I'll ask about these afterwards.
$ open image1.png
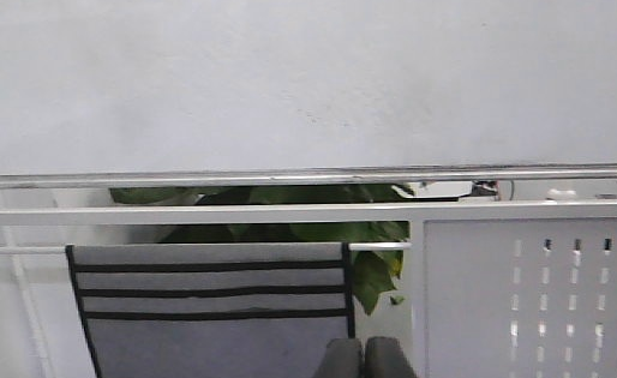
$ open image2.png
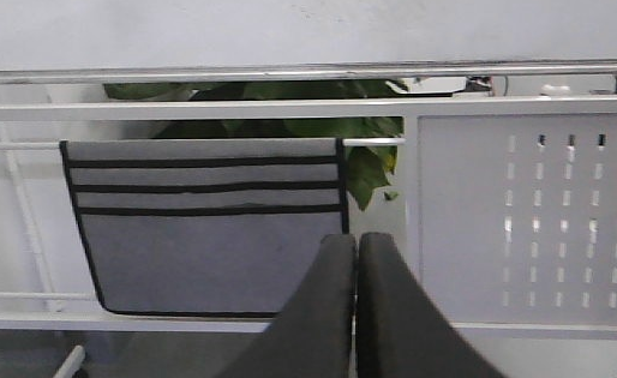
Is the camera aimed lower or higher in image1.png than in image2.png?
Higher

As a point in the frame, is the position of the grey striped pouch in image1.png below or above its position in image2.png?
Below

